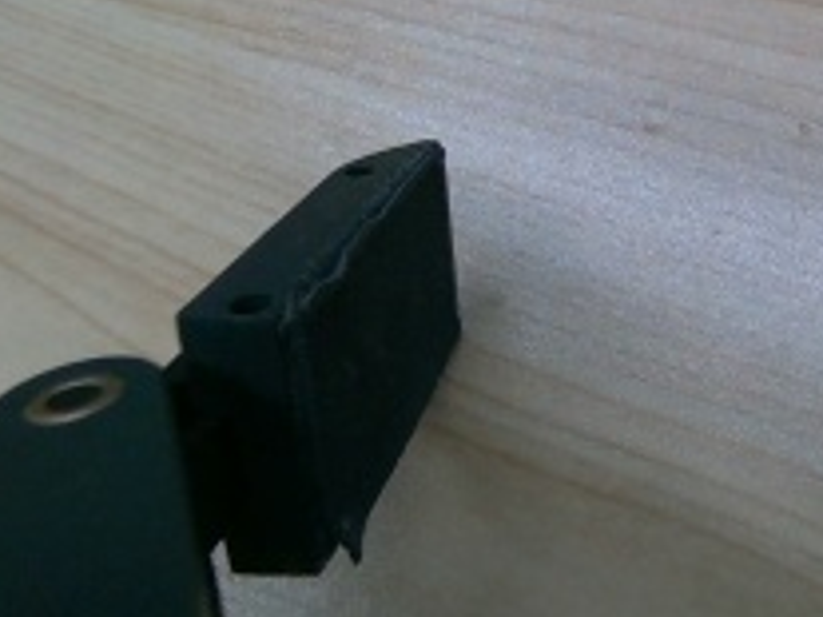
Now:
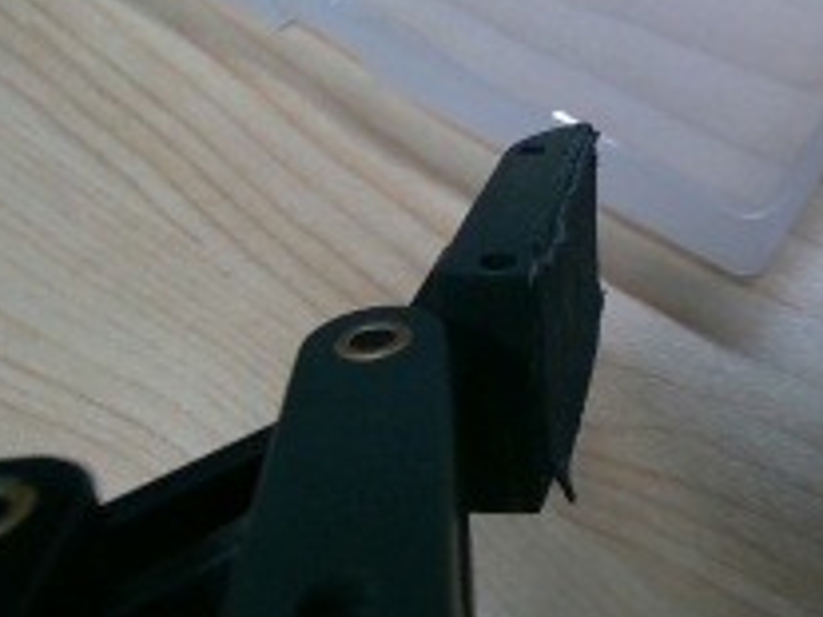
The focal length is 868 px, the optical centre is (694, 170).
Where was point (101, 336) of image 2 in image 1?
out of view
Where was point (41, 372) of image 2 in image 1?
out of view
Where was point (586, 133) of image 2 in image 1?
on the gripper
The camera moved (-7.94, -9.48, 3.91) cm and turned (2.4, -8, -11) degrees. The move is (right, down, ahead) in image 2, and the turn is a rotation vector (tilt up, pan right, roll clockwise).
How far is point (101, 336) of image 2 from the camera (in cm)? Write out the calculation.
Same point in image 1: out of view, so can't triangulate
Depth ≈ 12.3 cm
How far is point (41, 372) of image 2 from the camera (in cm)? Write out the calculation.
Same point in image 1: out of view, so can't triangulate
Depth ≈ 12.1 cm
